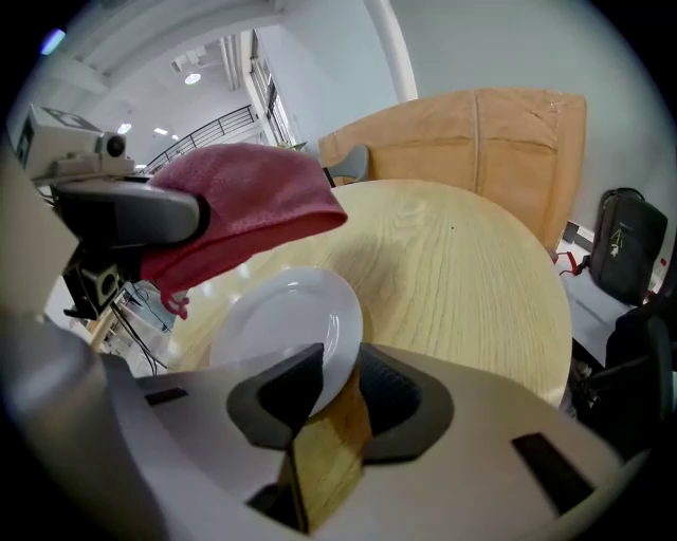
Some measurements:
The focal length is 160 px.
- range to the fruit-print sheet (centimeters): Fruit-print sheet not visible
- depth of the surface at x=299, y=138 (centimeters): 222.6
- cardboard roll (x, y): Can't see any cardboard roll
